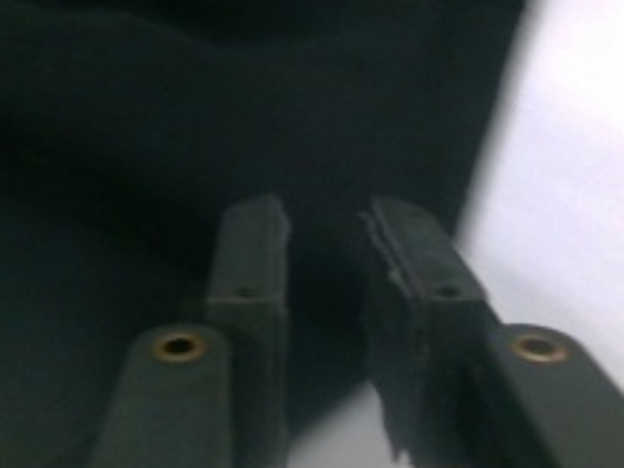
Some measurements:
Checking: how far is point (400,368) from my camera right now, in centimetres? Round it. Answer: 8cm
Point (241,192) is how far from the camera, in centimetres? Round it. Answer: 15cm
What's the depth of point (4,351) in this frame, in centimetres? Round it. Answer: 13cm
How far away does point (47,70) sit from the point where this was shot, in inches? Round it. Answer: 6in
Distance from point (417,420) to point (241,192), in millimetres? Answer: 80mm
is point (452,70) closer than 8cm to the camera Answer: No
